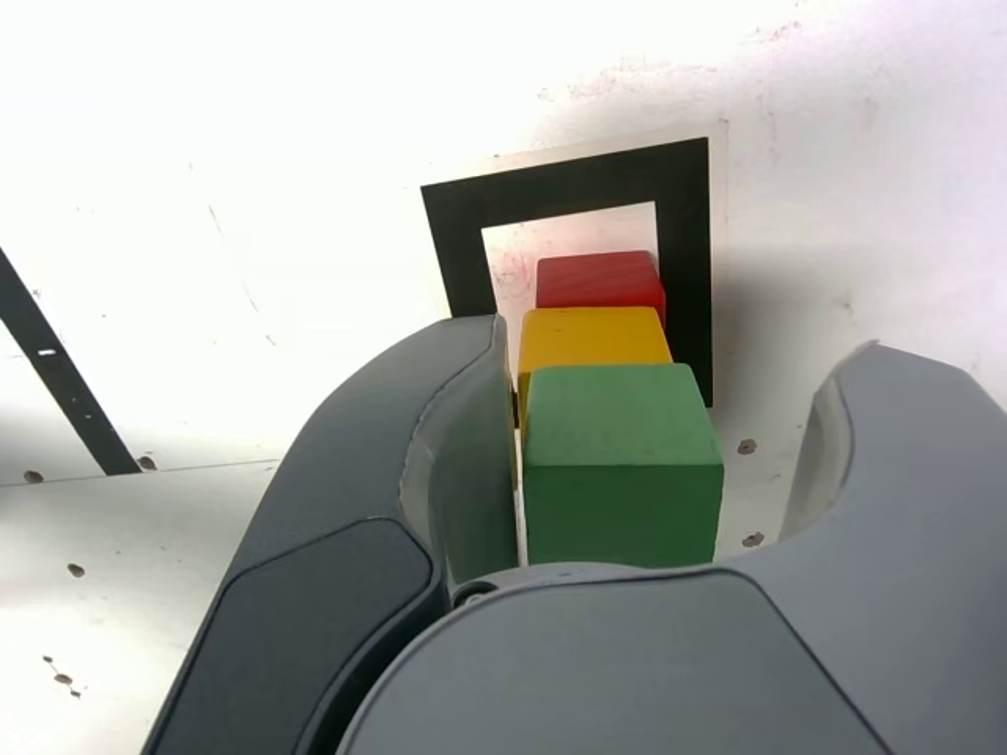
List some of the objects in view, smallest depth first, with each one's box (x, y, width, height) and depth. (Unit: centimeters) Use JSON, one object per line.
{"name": "yellow cube", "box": [518, 307, 154, 127], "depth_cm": 16.7}
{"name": "red cube", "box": [535, 252, 131, 77], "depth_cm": 19.9}

